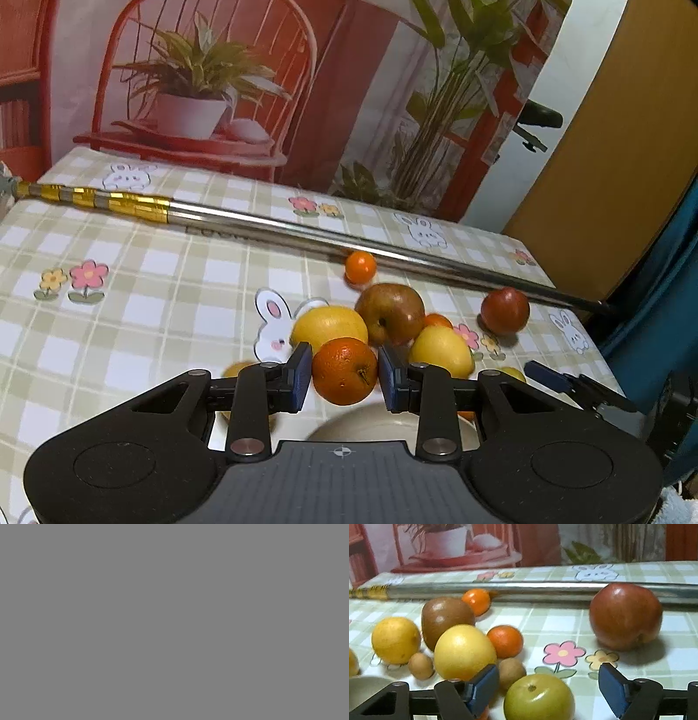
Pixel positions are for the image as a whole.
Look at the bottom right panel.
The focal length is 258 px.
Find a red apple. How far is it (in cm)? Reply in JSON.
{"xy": [624, 616], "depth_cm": 21.6}
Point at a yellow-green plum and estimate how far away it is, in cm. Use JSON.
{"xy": [539, 706], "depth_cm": 15.0}
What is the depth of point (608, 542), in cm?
64.6
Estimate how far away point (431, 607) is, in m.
0.25
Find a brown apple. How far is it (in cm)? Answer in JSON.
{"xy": [447, 617], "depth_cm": 23.9}
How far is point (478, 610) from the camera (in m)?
0.33
